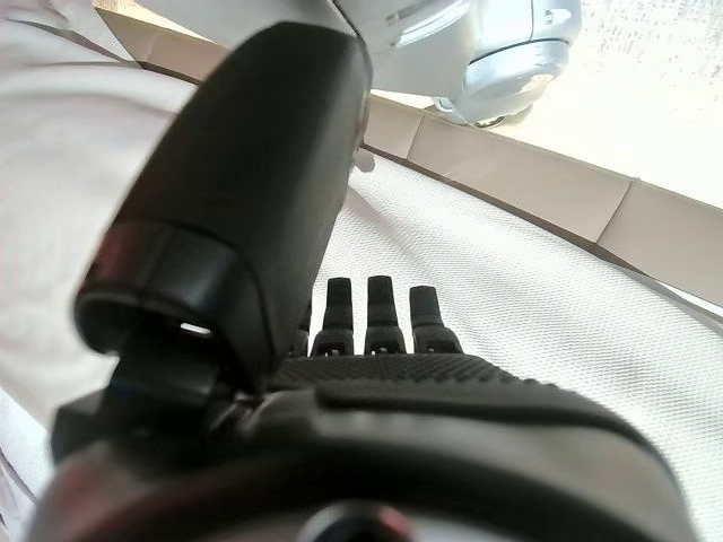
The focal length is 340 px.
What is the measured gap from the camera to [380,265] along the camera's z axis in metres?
0.343

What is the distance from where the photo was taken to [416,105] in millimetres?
464

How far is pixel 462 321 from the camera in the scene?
12.53 inches

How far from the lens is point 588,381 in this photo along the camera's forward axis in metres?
0.292

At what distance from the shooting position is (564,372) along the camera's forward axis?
29.6 centimetres

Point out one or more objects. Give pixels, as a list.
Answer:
- bed cover (542,306)

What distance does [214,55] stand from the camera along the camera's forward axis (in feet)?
1.854
